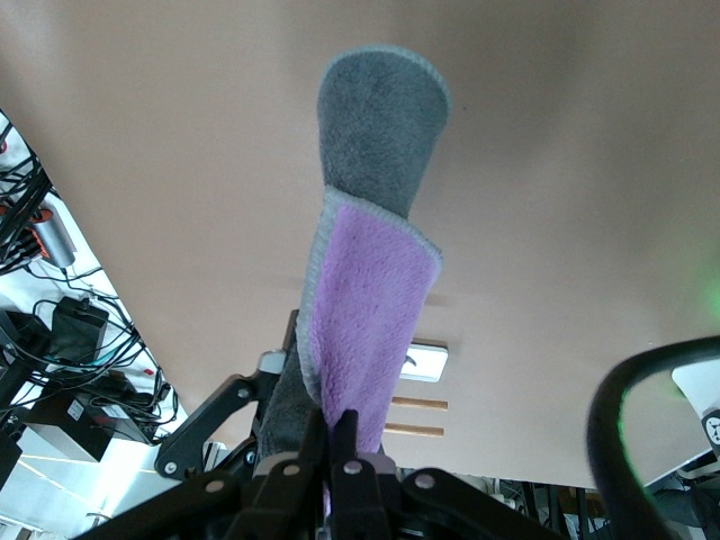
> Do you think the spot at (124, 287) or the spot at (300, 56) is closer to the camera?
spot at (300, 56)
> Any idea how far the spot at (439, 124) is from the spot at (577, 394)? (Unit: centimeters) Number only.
71.4
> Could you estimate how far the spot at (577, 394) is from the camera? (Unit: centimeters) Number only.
76.4
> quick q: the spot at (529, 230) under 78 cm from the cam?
Yes
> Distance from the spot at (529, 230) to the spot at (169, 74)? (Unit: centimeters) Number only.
42.2
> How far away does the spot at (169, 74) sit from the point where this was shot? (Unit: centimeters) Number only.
41.7
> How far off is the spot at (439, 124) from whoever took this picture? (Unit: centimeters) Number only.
20.7
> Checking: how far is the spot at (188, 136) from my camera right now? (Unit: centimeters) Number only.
46.4
